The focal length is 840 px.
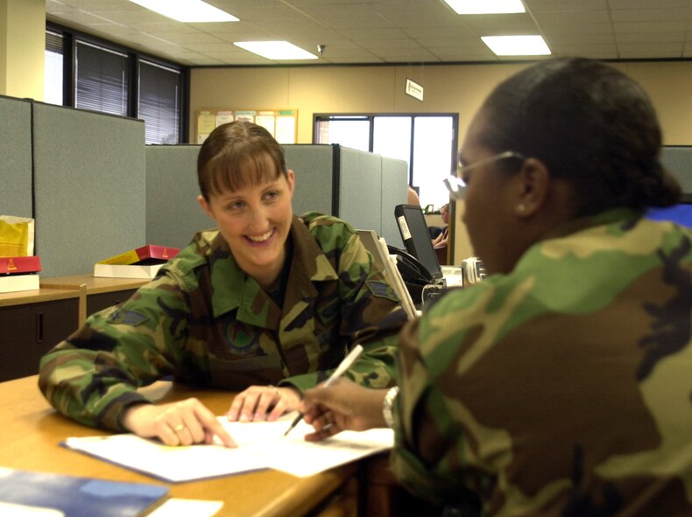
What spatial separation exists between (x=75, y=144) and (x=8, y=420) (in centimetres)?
216

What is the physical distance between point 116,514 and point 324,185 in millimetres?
2942

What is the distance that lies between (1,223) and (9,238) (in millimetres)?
55

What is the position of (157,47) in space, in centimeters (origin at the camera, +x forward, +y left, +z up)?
(874, 197, 220)

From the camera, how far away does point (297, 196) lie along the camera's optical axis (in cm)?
372

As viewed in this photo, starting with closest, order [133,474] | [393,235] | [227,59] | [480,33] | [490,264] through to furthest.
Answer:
1. [490,264]
2. [133,474]
3. [393,235]
4. [480,33]
5. [227,59]

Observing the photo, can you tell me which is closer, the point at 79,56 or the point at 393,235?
the point at 393,235

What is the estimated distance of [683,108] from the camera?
28.2 feet

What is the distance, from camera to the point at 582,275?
2.23 ft

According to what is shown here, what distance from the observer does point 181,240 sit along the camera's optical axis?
3.84m

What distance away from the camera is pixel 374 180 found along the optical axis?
14.3 feet

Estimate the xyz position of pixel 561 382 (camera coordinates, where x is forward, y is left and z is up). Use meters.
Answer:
(0.67, -0.17, -0.10)

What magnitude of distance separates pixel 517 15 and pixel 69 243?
468cm

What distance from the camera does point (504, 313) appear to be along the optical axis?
2.25 ft

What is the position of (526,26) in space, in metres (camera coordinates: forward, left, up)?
(7.19, -1.54, 1.99)

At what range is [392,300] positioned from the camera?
5.17 feet

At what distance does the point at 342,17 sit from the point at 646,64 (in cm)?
351

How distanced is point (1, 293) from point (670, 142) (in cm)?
756

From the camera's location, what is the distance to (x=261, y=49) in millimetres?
8703

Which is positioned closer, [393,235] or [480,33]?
[393,235]

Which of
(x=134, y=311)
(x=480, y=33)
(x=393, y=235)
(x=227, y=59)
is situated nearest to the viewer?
(x=134, y=311)

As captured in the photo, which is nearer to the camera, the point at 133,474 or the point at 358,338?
the point at 133,474

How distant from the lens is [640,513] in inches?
25.7
